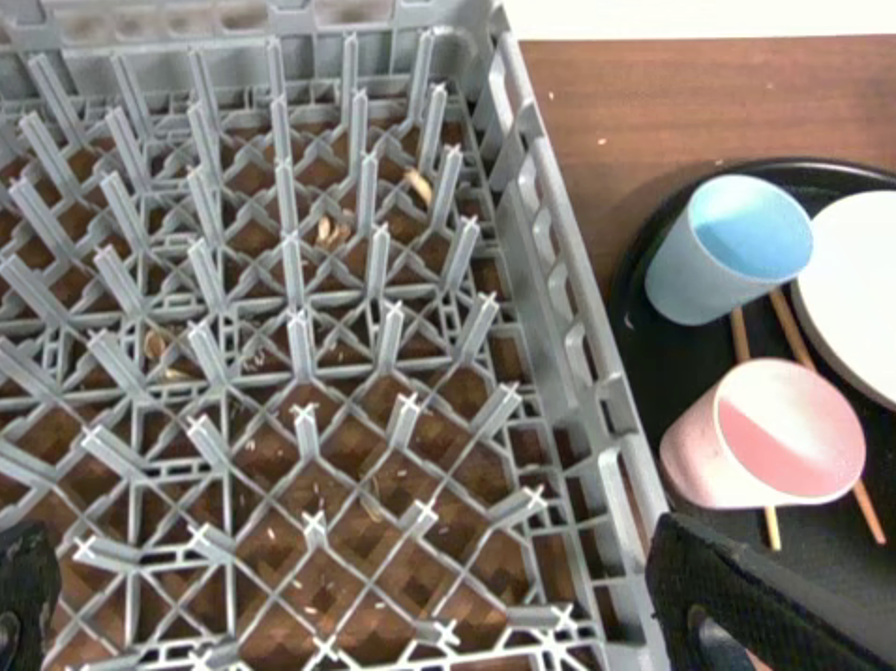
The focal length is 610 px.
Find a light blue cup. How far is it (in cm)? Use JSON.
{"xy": [737, 248], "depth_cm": 39.4}
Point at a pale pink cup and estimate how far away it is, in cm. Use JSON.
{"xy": [761, 448], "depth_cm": 34.2}
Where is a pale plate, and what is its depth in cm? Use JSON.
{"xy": [874, 287], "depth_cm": 44.4}
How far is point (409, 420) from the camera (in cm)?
32.6
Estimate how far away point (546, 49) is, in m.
0.558
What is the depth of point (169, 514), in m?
0.354
